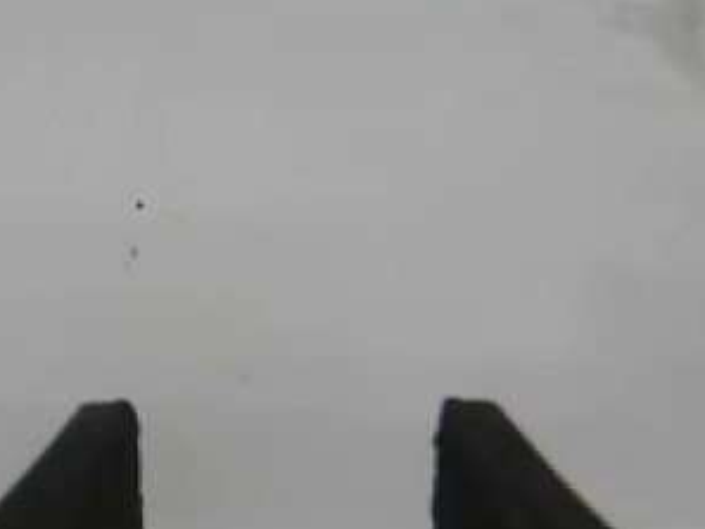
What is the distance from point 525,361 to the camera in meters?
0.373

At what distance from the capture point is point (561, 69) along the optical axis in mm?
441

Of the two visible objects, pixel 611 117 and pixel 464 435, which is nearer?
pixel 464 435

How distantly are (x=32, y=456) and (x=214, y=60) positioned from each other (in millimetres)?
159

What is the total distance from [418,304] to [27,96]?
0.518ft

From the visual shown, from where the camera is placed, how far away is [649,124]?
0.430m

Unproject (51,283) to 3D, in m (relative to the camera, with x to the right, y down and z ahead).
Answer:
(-0.096, 0.006, 0.385)

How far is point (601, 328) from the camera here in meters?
0.379

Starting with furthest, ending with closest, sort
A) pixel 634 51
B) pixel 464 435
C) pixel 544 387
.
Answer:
1. pixel 634 51
2. pixel 544 387
3. pixel 464 435

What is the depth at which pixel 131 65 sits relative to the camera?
433mm

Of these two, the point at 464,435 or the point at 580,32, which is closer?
the point at 464,435

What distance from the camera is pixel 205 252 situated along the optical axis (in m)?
0.392

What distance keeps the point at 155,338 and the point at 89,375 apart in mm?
23

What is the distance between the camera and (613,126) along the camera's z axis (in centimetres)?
42.9

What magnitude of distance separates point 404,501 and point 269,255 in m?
0.091

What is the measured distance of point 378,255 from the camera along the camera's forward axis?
0.393 meters

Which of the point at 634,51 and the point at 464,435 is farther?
the point at 634,51

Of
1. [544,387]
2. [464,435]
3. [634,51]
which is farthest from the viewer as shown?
[634,51]

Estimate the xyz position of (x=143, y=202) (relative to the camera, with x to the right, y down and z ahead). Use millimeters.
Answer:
(-69, -20, 402)

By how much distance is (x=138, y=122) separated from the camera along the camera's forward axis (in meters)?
0.420

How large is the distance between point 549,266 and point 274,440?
0.341 feet

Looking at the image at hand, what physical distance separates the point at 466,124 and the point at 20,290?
0.525 feet

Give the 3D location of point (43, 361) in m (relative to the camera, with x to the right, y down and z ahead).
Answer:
(-0.094, 0.030, 0.370)
